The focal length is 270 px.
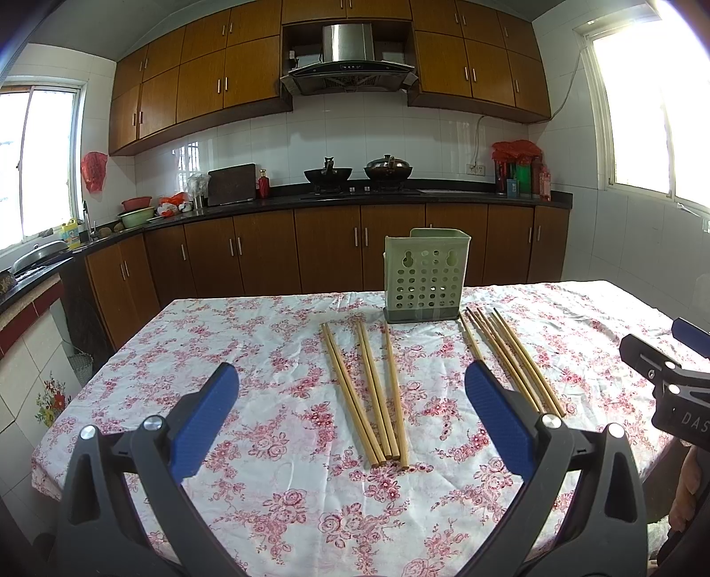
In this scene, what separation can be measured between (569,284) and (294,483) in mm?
749

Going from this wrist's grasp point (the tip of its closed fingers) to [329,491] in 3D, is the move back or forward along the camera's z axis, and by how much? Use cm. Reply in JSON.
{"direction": "forward", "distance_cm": 4.9}

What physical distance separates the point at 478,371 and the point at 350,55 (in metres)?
2.007

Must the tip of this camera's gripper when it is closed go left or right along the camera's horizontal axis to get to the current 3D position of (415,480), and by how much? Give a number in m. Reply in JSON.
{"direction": "right", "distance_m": 0.052}

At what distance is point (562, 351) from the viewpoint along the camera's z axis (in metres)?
0.318

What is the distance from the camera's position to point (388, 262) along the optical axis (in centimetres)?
40.4

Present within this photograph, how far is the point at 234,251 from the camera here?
1549 millimetres

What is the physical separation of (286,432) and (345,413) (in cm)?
6.6

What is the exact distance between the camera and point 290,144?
72.24 inches

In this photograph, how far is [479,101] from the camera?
4.663ft

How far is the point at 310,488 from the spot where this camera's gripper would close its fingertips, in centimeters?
14.4

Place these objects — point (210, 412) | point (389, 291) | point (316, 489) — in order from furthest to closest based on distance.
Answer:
point (389, 291), point (316, 489), point (210, 412)

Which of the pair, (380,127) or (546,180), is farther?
(380,127)

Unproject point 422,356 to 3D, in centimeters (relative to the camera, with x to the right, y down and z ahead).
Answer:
(9.4, 9.0, 35.4)

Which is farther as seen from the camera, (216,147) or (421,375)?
(216,147)

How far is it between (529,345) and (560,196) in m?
1.894

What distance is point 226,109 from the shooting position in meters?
1.411

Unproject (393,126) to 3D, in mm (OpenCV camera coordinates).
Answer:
(308, -1245, 1798)

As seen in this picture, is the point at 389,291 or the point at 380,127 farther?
the point at 380,127

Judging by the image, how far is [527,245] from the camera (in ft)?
5.133

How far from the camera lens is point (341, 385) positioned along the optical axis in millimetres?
304

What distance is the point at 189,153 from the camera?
5.944ft

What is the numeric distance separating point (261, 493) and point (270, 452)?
4.7 cm

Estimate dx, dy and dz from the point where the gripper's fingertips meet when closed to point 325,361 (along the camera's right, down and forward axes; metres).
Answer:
(-0.037, 0.061, 0.223)

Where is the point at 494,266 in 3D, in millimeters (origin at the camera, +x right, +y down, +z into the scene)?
(929, -156, 1624)

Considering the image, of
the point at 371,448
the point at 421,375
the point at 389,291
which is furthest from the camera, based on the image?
the point at 389,291

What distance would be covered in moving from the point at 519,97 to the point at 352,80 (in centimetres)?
123.8
